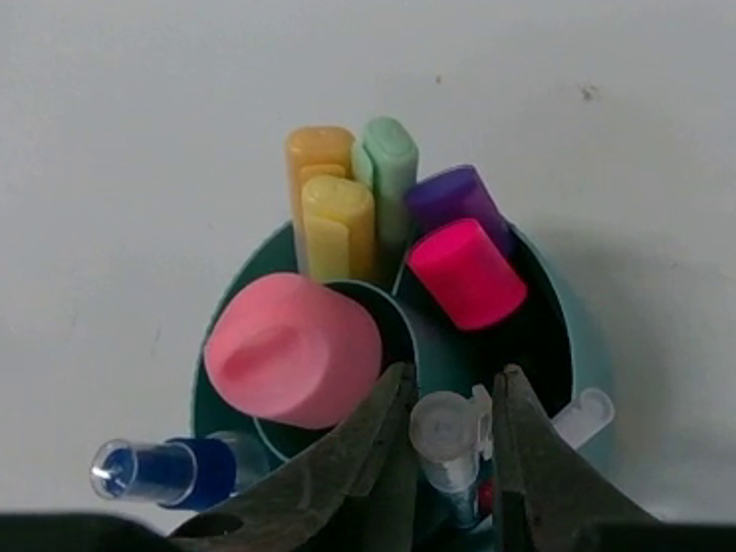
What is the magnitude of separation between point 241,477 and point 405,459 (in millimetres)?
152

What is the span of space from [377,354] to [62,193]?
34.7cm

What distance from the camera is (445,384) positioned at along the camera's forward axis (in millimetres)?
248

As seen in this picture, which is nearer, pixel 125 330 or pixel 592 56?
pixel 592 56

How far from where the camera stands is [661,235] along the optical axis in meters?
0.328

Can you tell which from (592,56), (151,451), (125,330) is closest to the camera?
(151,451)

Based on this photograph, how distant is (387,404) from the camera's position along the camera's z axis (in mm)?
122

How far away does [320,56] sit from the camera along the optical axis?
0.449m

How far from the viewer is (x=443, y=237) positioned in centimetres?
24.2

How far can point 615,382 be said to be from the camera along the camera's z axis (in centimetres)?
32.1

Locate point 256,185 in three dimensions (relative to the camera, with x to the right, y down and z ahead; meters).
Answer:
(-0.060, -0.050, 0.445)

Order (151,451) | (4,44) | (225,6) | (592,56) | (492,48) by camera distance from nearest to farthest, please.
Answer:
(151,451) → (592,56) → (492,48) → (225,6) → (4,44)

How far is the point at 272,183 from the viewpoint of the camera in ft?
1.442

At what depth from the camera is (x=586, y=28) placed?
374 millimetres

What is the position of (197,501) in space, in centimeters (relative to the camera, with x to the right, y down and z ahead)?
(-5.2, 7.0, 25.1)

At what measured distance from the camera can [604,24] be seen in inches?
14.55

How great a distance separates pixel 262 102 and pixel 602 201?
0.693ft

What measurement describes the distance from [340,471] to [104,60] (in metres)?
0.498

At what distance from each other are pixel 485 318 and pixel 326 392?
6.0 cm

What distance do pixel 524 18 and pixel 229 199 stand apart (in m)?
0.189

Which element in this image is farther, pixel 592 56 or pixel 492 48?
pixel 492 48

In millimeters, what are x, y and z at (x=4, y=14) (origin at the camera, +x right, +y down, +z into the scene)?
(-256, -187, 599)
